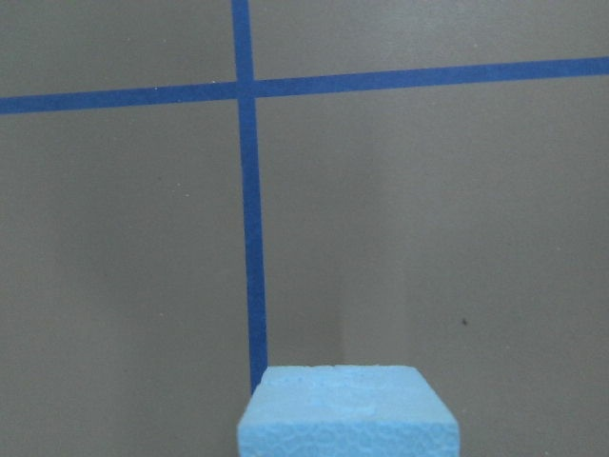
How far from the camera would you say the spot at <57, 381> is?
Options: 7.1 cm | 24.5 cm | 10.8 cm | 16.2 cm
24.5 cm
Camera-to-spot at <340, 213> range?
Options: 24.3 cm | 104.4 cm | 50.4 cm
24.3 cm
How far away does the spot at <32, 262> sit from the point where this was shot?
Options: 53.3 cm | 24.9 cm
24.9 cm
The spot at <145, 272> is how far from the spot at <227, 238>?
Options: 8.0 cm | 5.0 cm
5.0 cm
